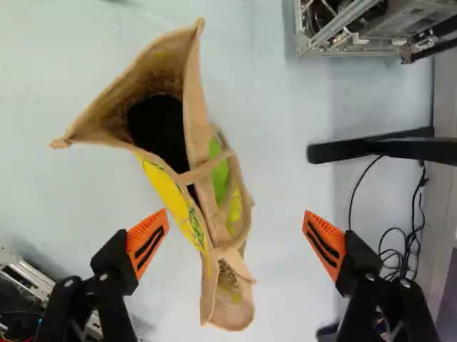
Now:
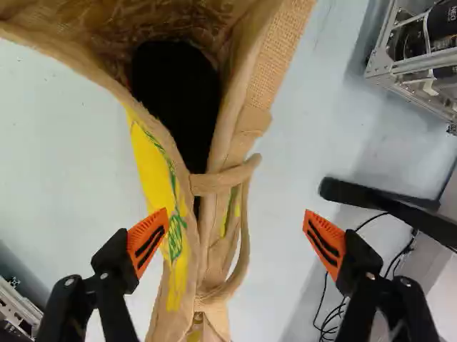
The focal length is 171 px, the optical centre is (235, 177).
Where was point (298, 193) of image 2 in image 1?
[290, 167]
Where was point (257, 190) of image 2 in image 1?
[254, 177]
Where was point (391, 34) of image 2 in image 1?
[303, 17]
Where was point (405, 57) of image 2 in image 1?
[320, 28]
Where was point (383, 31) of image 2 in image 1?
[297, 17]
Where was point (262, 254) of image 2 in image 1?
[282, 228]
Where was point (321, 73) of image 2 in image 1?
[266, 68]
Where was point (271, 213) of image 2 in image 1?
[274, 191]
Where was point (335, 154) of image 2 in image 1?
[308, 124]
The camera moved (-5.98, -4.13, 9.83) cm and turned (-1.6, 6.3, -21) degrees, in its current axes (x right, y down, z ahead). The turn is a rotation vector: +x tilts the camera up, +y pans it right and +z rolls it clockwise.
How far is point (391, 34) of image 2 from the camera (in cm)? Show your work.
Match in image 1: (303, 17)
Lens distortion: too large to triangulate
Depth by eye ≈ 33.6 cm
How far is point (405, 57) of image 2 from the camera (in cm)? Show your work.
Match in image 1: (320, 28)
Lens distortion: too large to triangulate
Depth by eye ≈ 33.6 cm
